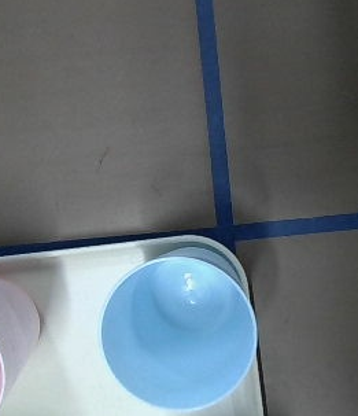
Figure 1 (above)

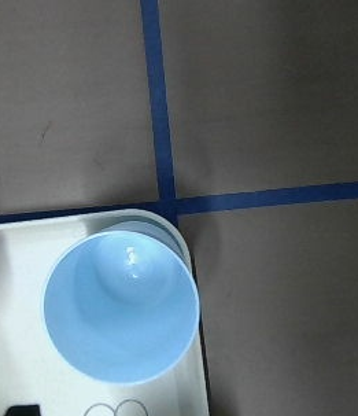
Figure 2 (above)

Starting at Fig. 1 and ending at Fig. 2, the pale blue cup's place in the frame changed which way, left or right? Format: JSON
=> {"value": "left"}
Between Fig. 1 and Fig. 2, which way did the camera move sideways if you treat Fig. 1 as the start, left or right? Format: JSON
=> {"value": "right"}
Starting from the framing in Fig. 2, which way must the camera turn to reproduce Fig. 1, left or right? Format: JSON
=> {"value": "left"}
